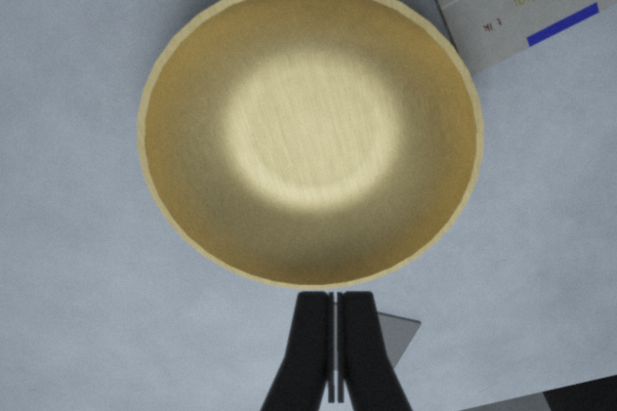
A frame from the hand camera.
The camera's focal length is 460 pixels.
How distant is the bowl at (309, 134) from the gripper fingertips? No need to be exact. Don't use digits.
Answer:
one hundred four millimetres
I need the distance between the fingertips and the point at (247, 125). No need to be exact. Don't use digits.
Answer:
one hundred eleven millimetres
